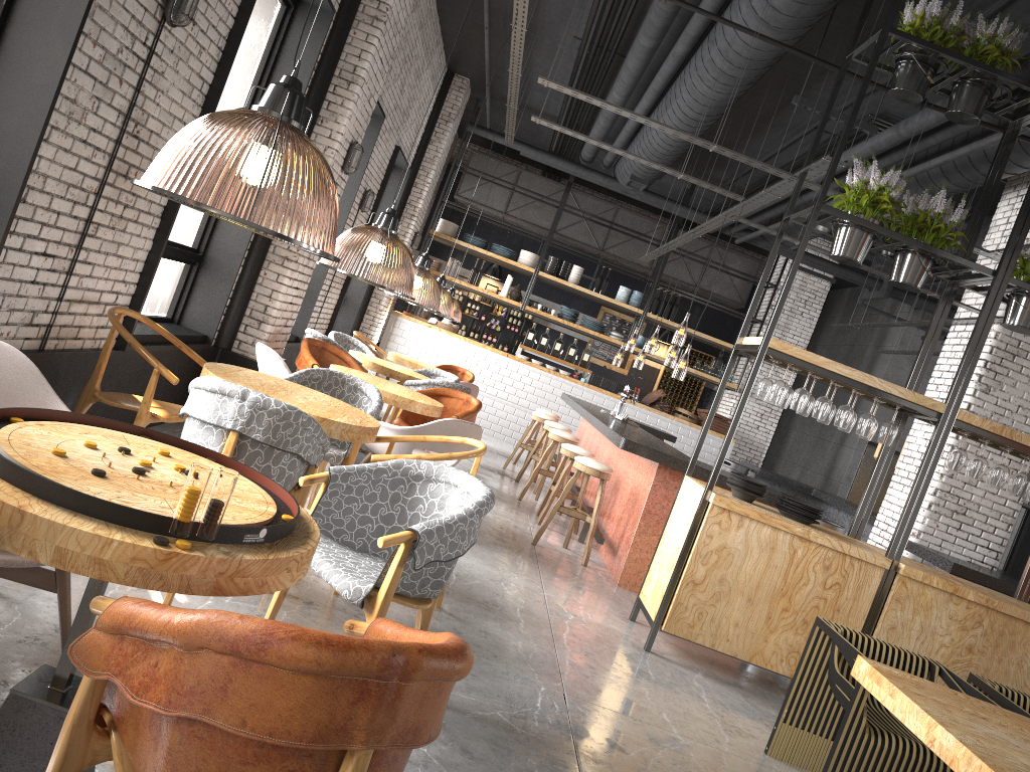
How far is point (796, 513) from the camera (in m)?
5.607
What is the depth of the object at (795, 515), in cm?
562.9
